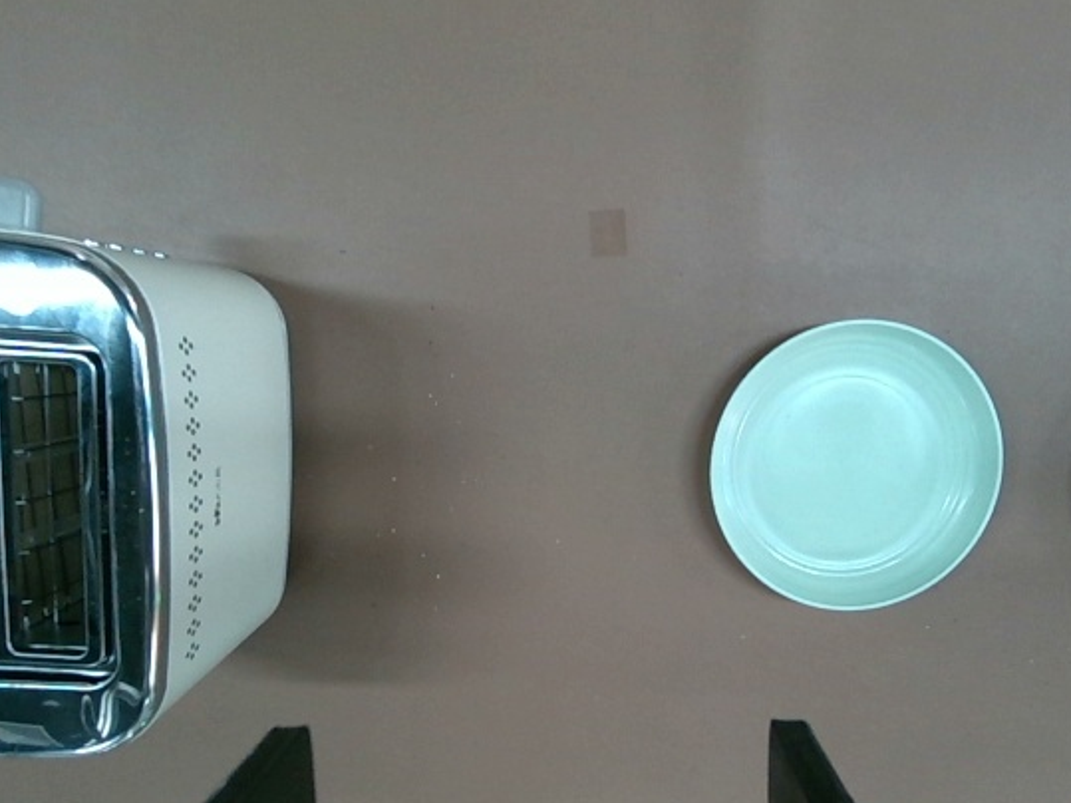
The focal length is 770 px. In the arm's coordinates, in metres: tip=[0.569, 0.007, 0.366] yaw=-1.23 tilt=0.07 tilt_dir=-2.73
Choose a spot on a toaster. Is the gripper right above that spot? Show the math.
Toaster: pixel (122, 410)
Where the gripper would land: (576, 452)
Error right in the image ≈ -0.199 m
Error up in the image ≈ 0.055 m
Image right, in the arm's axes = (cos(yaw), sin(yaw)) = (cos(-1.23), sin(-1.23)) = (0.334, -0.942)
Image up, in the arm's axes = (-sin(yaw), cos(yaw)) = (0.942, 0.334)
Move = error right × image right + error up × image up = -0.199 × (0.334, -0.942) + 0.055 × (0.942, 0.334) = (-0.015, 0.206) m
New position = tip + move = (0.569, 0.007) + (-0.015, 0.206) = (0.554, 0.213) m
Length of the move = √((-0.015)² + 0.206²) = 0.207 m
Lined up (within 0.02 m)? 0.207 ≥ 0.02, so no
